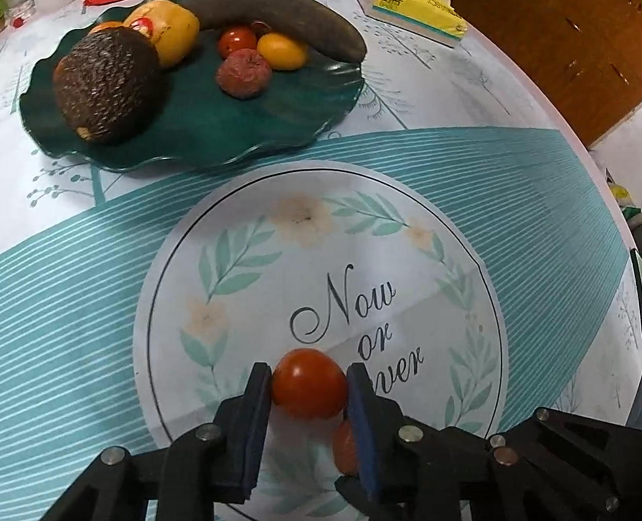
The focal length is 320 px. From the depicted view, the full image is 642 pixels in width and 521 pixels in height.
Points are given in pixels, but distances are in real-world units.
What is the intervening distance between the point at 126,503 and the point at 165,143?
16.1 centimetres

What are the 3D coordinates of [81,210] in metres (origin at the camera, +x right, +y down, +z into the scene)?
(-0.121, -0.029, 0.128)

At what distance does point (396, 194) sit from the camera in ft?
0.621

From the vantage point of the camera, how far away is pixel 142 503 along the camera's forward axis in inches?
2.17

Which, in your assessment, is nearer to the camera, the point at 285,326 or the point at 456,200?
the point at 285,326

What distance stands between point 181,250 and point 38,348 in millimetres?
85

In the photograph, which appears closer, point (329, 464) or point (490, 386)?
point (329, 464)

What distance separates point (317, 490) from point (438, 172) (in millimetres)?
209

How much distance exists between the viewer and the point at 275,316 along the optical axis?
138mm

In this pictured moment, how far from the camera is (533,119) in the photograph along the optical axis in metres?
0.347

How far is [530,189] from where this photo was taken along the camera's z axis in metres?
0.255

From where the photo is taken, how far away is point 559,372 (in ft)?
0.594

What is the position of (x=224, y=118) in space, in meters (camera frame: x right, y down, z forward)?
(-0.055, -0.085, 0.169)

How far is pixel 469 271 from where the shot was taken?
0.602 feet

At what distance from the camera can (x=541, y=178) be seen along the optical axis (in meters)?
0.275

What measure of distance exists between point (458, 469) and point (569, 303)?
0.772 ft

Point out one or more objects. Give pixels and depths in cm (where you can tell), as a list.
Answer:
- yellow tissue box (415,1)
- avocado (106,84): 10.7 cm
- dark green plate (295,117): 17.0 cm
- wooden cabinet (605,35)
- red cherry tomato (308,382): 10.8 cm
